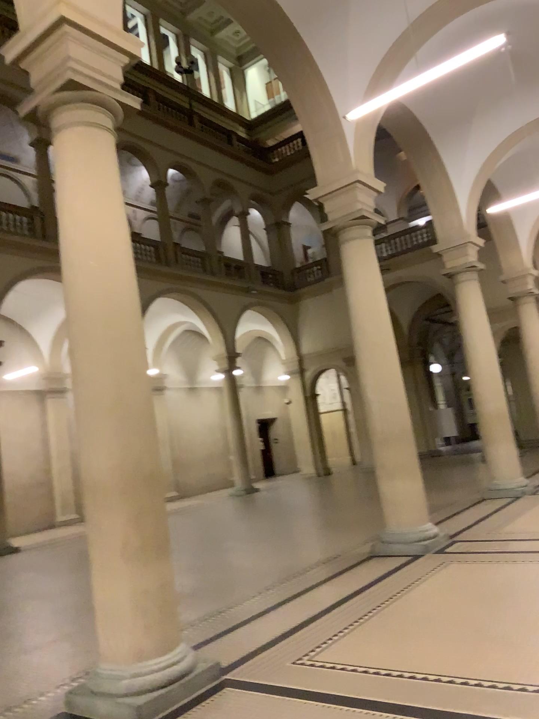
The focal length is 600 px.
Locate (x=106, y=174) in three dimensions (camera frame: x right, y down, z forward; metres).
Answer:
(-1.15, -1.27, 4.28)

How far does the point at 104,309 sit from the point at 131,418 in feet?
2.51

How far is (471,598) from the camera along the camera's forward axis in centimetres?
475

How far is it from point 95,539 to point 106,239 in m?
2.03

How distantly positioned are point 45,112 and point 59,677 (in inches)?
161

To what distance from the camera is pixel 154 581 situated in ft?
12.6

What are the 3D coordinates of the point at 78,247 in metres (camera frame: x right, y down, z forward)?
(-1.32, -0.73, 4.16)

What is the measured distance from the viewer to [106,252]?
4160 mm

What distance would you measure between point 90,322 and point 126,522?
1.34 metres

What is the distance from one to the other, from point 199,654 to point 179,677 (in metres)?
0.49

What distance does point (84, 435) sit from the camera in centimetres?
397

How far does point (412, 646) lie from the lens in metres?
3.96

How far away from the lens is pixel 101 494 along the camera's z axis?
3891 millimetres

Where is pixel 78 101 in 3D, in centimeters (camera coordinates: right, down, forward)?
(-138, -183, 436)

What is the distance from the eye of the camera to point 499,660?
3.57 metres

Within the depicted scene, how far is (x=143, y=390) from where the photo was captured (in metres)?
4.11

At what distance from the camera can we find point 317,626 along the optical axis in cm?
459
